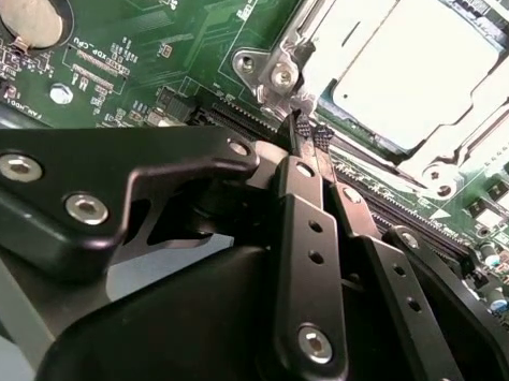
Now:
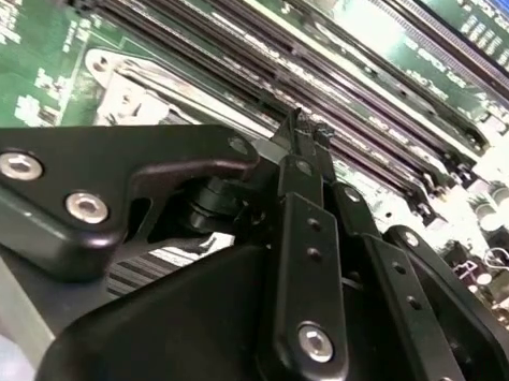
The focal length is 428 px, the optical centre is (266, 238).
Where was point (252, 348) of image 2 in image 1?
on the gripper
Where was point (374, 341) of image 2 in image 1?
on the gripper
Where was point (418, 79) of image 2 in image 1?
out of view
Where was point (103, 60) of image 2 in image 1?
out of view
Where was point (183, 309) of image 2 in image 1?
on the gripper
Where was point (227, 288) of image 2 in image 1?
on the gripper
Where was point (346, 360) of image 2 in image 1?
on the gripper
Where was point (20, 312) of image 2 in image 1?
on the gripper
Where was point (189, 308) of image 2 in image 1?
on the gripper
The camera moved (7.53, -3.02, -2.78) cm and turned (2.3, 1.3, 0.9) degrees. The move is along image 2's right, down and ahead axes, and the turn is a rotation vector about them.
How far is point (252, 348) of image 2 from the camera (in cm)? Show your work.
Match in image 1: it moves with the camera, so can't triangulate
Estimated depth ≈ 7.3 cm
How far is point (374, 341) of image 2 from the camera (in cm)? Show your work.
Match in image 1: it moves with the camera, so can't triangulate
Estimated depth ≈ 9.0 cm
